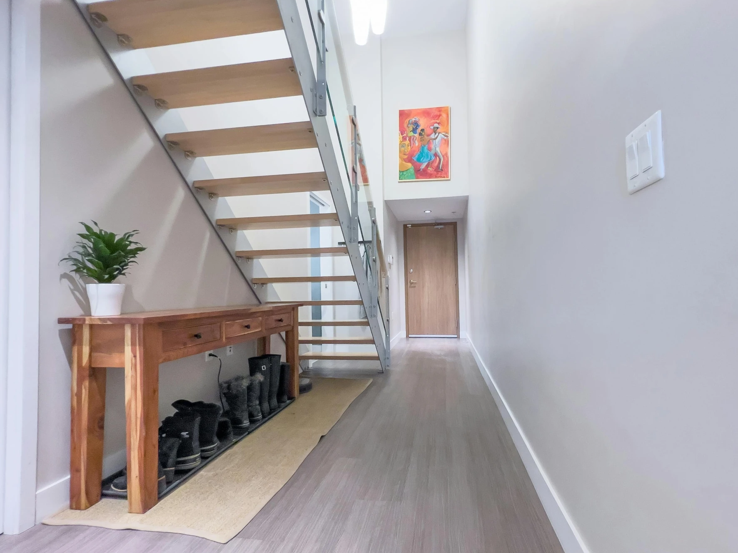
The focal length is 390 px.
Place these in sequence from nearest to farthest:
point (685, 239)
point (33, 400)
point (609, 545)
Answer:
1. point (685, 239)
2. point (609, 545)
3. point (33, 400)

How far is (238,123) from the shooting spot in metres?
3.15

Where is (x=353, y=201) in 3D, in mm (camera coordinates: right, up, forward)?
(-106, 554, 2917)

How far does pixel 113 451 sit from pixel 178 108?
179 centimetres

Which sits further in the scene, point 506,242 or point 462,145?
point 462,145

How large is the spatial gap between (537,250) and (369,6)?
9.78ft

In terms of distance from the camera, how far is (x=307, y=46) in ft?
6.57

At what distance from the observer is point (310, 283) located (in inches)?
161

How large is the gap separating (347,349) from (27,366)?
3855 mm

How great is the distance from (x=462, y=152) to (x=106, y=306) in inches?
180

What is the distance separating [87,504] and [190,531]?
1.62 feet

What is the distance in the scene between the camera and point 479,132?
3704 millimetres

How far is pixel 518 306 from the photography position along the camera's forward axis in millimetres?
1998

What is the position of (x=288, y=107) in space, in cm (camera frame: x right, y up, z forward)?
(-79, 169, 398)

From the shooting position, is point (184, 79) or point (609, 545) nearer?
point (609, 545)

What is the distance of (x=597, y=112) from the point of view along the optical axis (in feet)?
3.16

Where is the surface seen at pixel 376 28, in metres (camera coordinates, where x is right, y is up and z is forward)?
(0.08, 2.21, 3.51)

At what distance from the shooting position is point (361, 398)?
3.03 meters

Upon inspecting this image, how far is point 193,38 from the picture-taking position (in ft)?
6.24

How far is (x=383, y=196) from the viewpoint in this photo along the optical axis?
5.42 metres

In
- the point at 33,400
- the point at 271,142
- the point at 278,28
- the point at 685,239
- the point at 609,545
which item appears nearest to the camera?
the point at 685,239

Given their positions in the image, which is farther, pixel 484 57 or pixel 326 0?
pixel 484 57

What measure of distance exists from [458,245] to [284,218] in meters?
4.85
